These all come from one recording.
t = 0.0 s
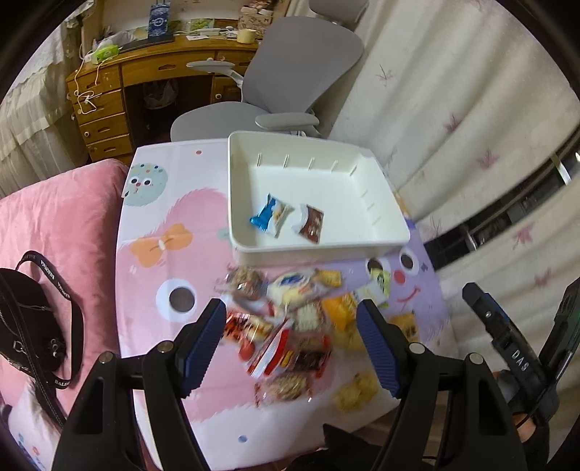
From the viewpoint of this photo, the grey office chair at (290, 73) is 0.675m away.
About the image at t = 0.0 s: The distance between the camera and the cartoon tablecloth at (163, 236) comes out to 0.354m.
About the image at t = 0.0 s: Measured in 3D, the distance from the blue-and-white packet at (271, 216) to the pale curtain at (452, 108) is 0.491m.
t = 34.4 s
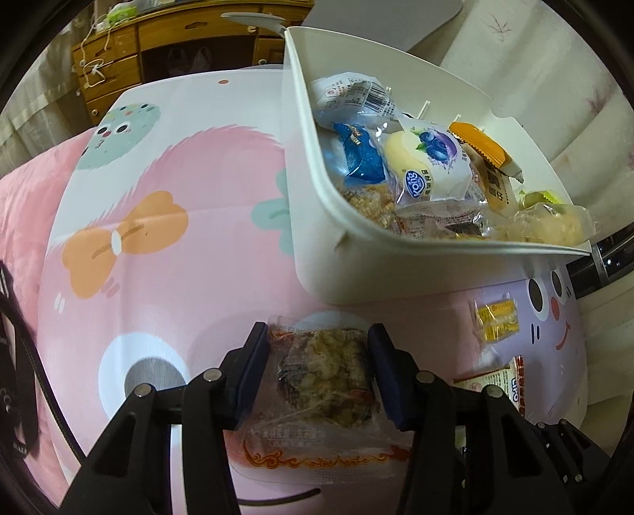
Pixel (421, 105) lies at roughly 0.238m from the camera.
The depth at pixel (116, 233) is 0.126m.
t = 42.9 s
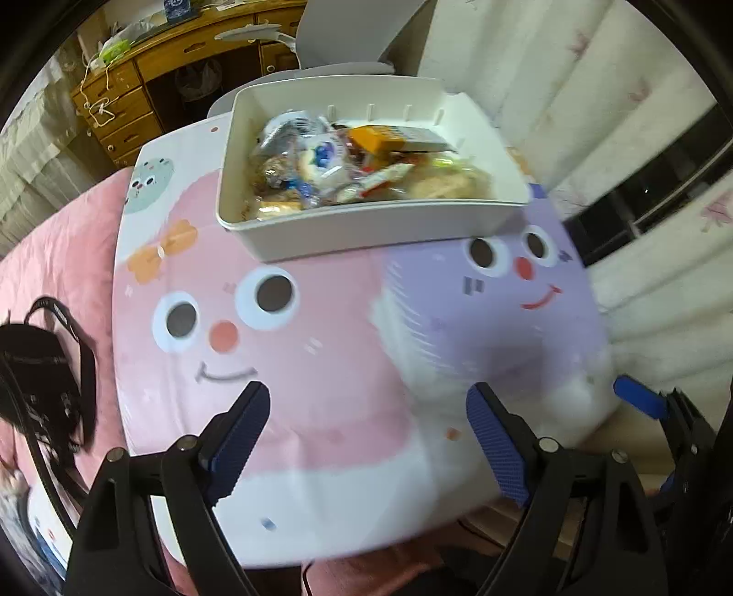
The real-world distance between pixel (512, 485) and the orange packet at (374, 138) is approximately 0.302m.
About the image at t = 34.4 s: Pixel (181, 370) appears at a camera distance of 0.108m.
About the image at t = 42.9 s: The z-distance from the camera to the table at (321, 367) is 0.265m.
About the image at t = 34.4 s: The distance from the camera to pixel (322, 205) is 0.061m.
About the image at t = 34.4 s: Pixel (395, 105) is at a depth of 0.171m.
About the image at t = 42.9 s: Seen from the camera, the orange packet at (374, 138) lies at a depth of 0.255m.
